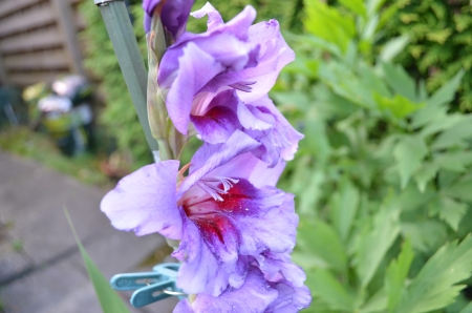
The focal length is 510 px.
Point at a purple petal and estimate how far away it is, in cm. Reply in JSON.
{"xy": [231, 232], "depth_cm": 27.0}
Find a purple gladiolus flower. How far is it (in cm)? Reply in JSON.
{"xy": [209, 212], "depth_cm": 28.6}
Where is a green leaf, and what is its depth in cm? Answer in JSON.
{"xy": [377, 242], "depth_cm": 45.8}
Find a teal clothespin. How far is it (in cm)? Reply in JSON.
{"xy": [150, 285], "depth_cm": 32.5}
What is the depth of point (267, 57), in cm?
27.7
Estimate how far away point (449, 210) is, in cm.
46.9
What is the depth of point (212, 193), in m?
0.282
